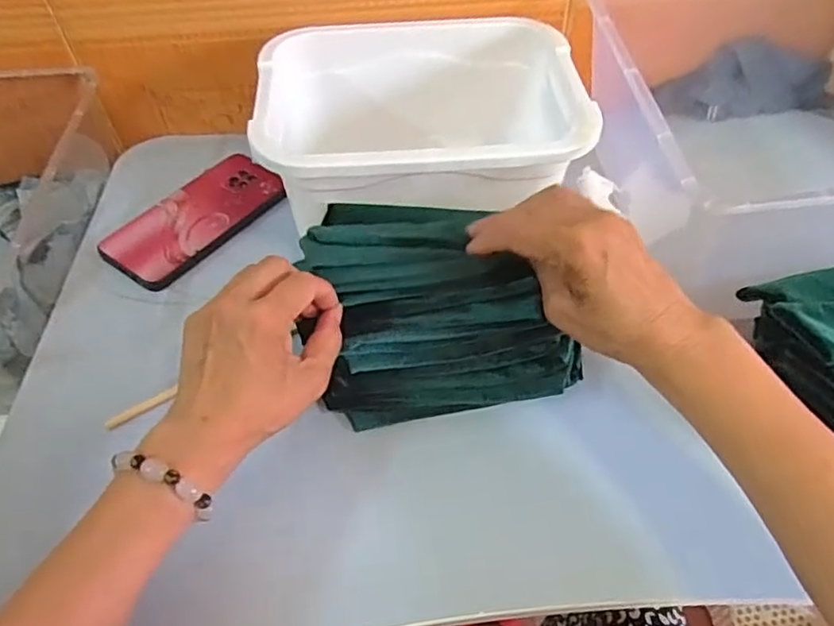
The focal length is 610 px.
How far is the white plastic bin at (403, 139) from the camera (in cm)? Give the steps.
Opposite edges: (248, 145), (595, 103)
Real span across the view ≈ 29.6 cm
Span in pixels = sqrt((595 - 248)^2 + (145 - 103)^2) = 350 px
Distance = focal length * real span / span in pixels = 610 * 29.6 / 350 = 51.6 cm
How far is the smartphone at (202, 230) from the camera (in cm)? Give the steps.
Opposite edges: (121, 271), (271, 171)
Real span across the view ≈ 15.9 cm
Span in pixels = sqrt((271 - 121)^2 + (271 - 171)^2) = 180 px
Distance = focal length * real span / span in pixels = 610 * 15.9 / 180 = 53.9 cm
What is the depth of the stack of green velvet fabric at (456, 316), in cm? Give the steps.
Opposite edges: (331, 372), (583, 372)
Real span across the view ≈ 17.5 cm
Span in pixels = 583 - 331 = 252 px
Distance = focal length * real span / span in pixels = 610 * 17.5 / 252 = 42.4 cm
